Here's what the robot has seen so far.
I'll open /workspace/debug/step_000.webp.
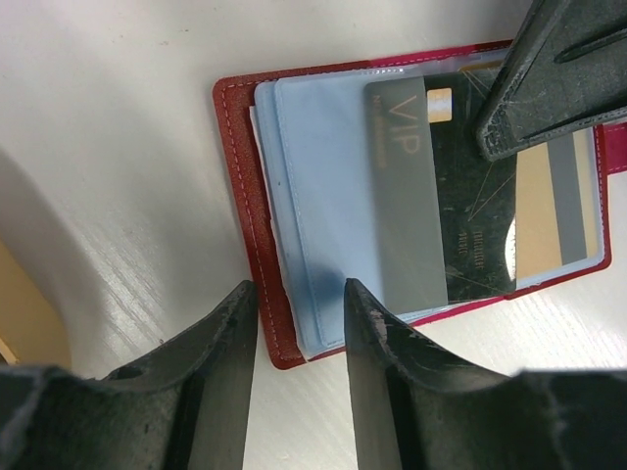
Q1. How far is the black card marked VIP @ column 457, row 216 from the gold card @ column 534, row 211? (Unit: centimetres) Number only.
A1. 3.4

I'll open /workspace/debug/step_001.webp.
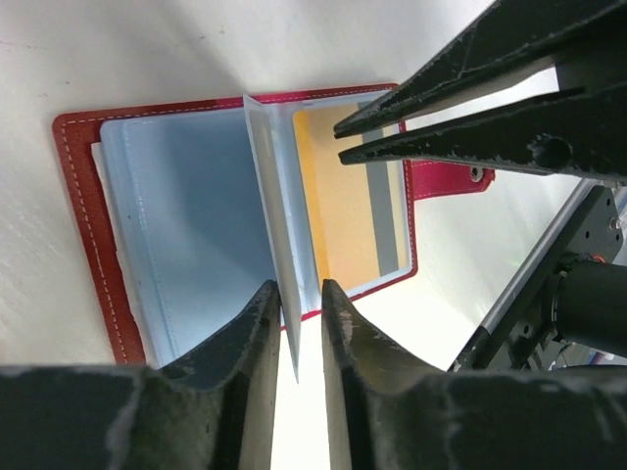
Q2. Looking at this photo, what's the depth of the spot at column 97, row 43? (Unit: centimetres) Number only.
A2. 14.0

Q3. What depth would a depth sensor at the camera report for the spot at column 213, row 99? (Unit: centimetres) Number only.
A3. 16.4

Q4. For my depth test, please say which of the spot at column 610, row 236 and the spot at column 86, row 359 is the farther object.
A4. spot at column 610, row 236

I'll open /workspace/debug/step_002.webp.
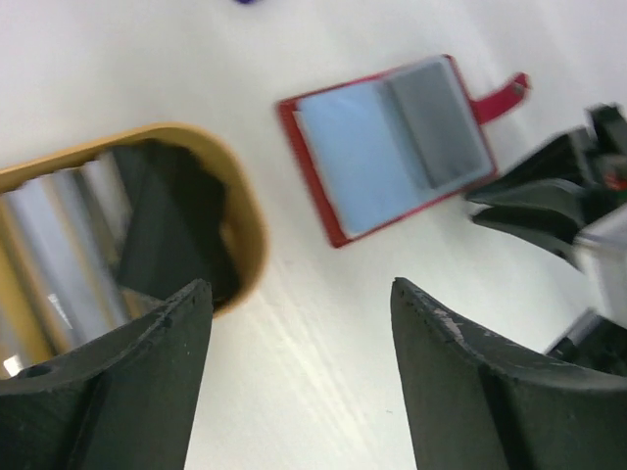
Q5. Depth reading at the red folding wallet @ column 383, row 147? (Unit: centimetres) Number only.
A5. 29.4

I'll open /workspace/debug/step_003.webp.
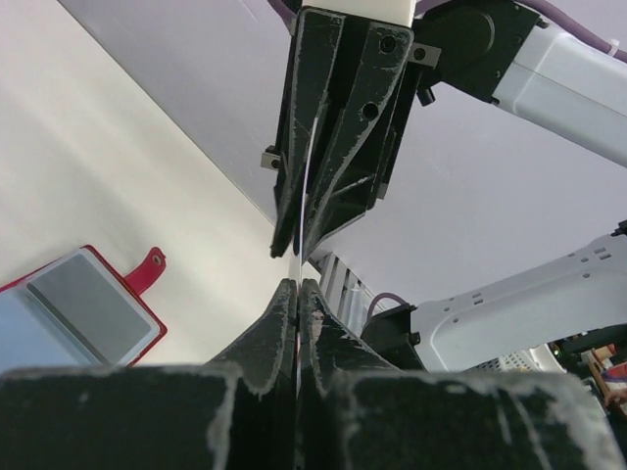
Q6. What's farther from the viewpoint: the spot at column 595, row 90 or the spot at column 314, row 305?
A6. spot at column 595, row 90

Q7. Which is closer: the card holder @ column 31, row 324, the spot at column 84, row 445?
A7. spot at column 84, row 445

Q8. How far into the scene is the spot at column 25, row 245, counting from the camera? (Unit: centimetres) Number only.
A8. 32.2

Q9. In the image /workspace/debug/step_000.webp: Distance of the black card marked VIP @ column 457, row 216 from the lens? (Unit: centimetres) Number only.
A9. 15.7

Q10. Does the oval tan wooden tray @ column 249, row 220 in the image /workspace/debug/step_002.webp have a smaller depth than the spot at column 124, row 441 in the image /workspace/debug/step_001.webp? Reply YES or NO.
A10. NO

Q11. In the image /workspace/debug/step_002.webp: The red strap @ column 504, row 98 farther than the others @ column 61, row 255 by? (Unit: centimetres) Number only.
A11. 13.2

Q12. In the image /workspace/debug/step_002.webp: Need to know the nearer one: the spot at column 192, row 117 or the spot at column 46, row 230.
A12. spot at column 46, row 230

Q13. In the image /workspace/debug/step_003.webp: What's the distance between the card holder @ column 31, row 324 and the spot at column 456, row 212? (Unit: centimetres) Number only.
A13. 57.0

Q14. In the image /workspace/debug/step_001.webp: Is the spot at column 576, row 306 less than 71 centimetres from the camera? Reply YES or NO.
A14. YES

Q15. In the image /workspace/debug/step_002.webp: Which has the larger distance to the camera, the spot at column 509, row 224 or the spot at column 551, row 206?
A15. spot at column 509, row 224

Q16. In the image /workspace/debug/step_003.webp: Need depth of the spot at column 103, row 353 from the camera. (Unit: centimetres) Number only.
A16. 30.7

